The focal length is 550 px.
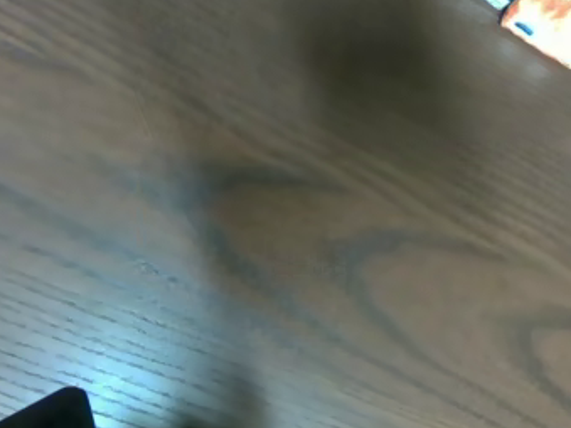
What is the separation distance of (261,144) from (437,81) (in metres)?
0.105

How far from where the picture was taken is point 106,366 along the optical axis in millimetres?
264

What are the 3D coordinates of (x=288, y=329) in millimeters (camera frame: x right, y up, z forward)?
(2, -58, 276)

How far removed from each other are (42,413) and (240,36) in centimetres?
23.3

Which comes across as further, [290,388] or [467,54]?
[467,54]

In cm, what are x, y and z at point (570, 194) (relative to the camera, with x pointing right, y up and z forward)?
(16.8, 1.2, 30.5)

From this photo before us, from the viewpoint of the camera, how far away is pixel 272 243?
0.279 m

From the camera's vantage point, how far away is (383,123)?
29.3cm

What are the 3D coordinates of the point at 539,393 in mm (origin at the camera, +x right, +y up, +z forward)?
(144, -102, 292)

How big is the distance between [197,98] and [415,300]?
0.502 ft

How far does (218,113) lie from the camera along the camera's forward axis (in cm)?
28.1

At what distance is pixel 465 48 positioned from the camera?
304 mm

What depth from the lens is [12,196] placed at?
0.870ft

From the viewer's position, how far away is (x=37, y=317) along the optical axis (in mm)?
262

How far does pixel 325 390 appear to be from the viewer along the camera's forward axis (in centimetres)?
27.6

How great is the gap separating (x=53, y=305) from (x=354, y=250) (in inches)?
5.73

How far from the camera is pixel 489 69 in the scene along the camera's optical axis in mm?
305

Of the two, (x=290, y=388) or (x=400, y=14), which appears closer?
(x=290, y=388)

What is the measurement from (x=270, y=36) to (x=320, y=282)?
0.426 ft

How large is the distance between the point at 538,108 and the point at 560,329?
0.130 meters

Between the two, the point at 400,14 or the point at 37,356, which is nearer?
the point at 37,356
